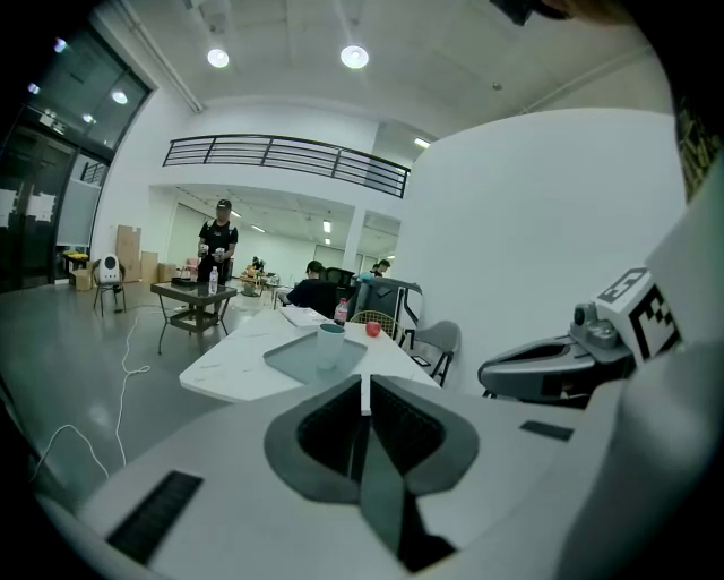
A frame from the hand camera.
Prompt: how far apart the surface at (308, 159) and the surface at (322, 341)
Use feet. Use a full sentence.
Response: The vector from the surface at (308, 159) to the surface at (322, 341) has a length of 12.7 feet.

Prompt: Estimate the true distance between the surface at (241, 180) and the surface at (506, 213). Use feet. Reply in plain English.
Response: Straight-line distance, the surface at (241, 180) to the surface at (506, 213): 13.6 feet.

Prompt: From this vantage point, how far off is the surface at (308, 159)? Use feet. Use a full sentence.
Response: The camera is separated from the surface at (308, 159) by 9.5 feet.

Prompt: If I'm looking through this camera, how far away is the surface at (425, 279)? Use feet. Use a full sentence.
Response: Along the camera's viewing axis, the surface at (425, 279) is 6.8 feet out.

Prompt: How far is the surface at (322, 341) from where the picture was taken? Use feet. Tell me briefly.
Response: The depth of the surface at (322, 341) is 1.5 feet.

Prompt: Please compare the surface at (386, 150) and the surface at (242, 390) and say which is nearer to the camera. Use a full sentence.
Response: Depth-wise, of the surface at (386, 150) and the surface at (242, 390), the nearer is the surface at (242, 390).

Prompt: camera to the surface at (241, 180) longer than camera to the surface at (506, 213)? (Y/N)
Response: Y.

